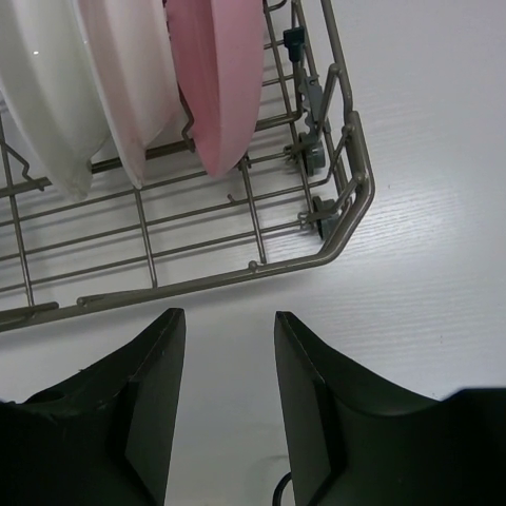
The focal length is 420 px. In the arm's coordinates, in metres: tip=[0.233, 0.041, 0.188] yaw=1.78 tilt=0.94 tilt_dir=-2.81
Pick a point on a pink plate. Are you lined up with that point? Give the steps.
Pink plate: at (217, 74)
Spot straight below the gripper: (268, 302)
Offset right in the image ≈ -0.006 m
Offset up in the image ≈ 0.100 m
Image right, in the arm's axes = (cos(yaw), sin(yaw)) = (cos(1.78), sin(1.78)) = (-0.208, 0.978)
Image up, in the arm's axes = (-sin(yaw), cos(yaw)) = (-0.978, -0.208)
Move = offset right × image right + offset up × image up = -0.006 × (-0.208, 0.978) + 0.100 × (-0.978, -0.208) = (-0.097, -0.027) m
Target = tip + move = (0.233, 0.041) + (-0.097, -0.027) = (0.136, 0.014) m
Length of the move = √((-0.097)² + (-0.027)²) = 0.101 m
Lined up (within 0.02 m)? 0.101 ≥ 0.02, so no
